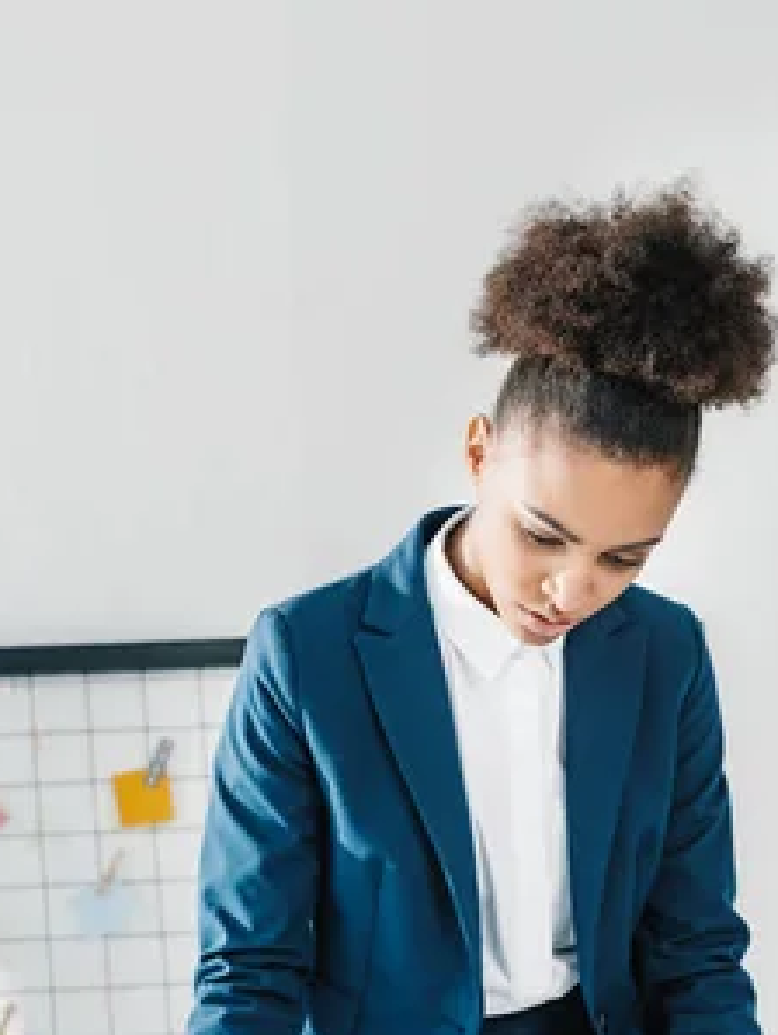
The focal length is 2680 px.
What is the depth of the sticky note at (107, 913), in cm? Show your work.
Opposite edges: (73, 907), (134, 907)
True size ~ 7.9 cm
Apparent size = 134 - 73 = 61 px
Distance = focal length * true size / apparent size = 2680 * 7.9 / 61 = 347.1 cm
